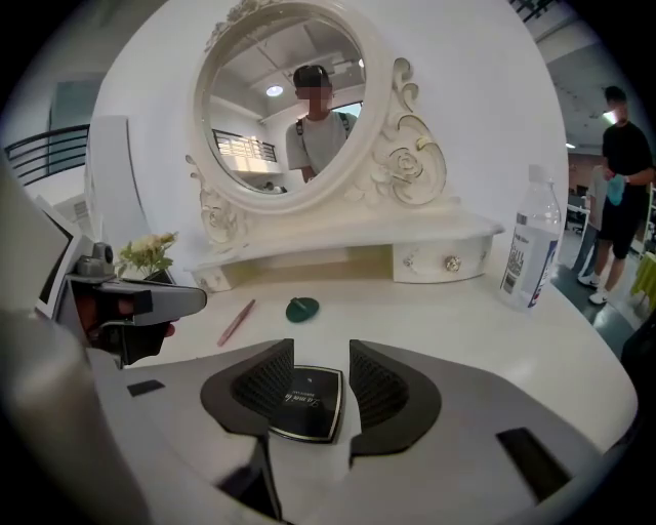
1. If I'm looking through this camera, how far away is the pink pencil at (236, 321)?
Around 23.9 centimeters.
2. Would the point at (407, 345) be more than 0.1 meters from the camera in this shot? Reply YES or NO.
YES
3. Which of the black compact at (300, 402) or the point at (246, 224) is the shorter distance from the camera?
The black compact at (300, 402) is closer to the camera.
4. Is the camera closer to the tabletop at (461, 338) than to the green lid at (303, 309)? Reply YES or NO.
YES
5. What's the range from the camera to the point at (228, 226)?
Somewhere near 40.6 centimeters.
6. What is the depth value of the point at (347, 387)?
Close to 12.2 centimeters.
